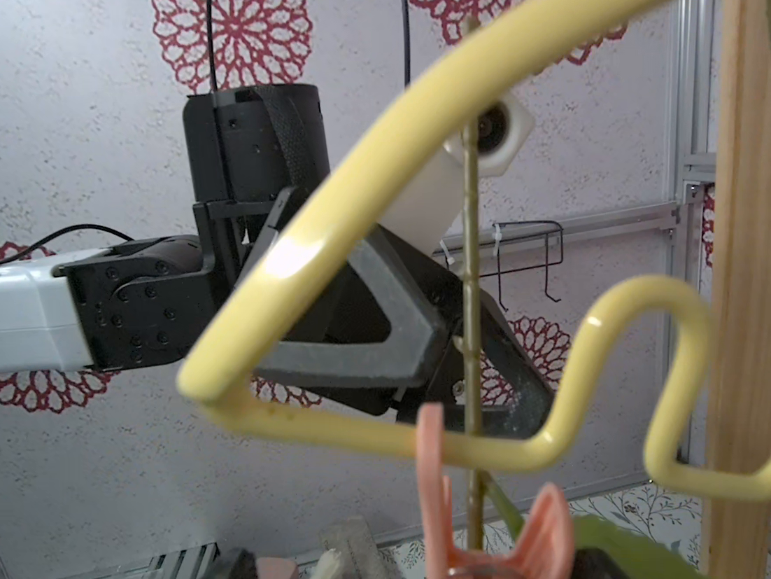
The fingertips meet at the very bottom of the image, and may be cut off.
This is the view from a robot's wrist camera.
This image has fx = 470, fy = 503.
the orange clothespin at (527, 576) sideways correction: right by 2 cm
